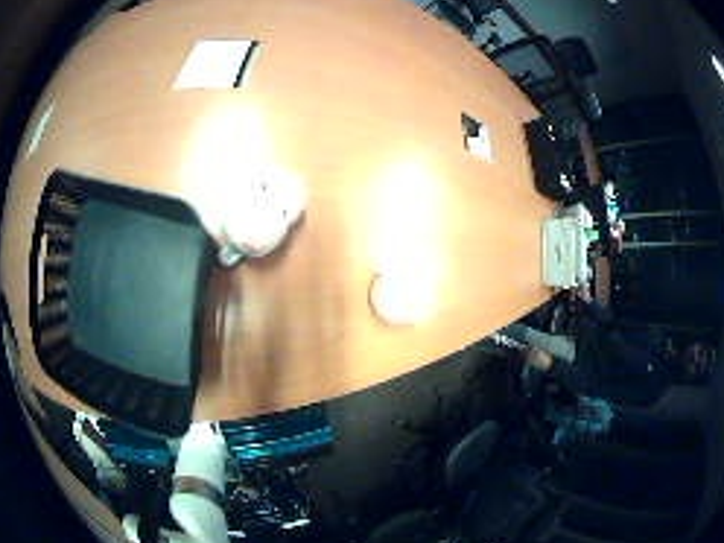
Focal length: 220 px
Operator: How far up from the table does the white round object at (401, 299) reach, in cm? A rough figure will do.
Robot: about 11 cm
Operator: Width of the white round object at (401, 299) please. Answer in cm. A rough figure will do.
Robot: about 11 cm
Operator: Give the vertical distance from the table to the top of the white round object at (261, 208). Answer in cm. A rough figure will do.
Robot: about 9 cm
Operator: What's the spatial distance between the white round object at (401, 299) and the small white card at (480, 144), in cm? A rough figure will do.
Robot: about 66 cm
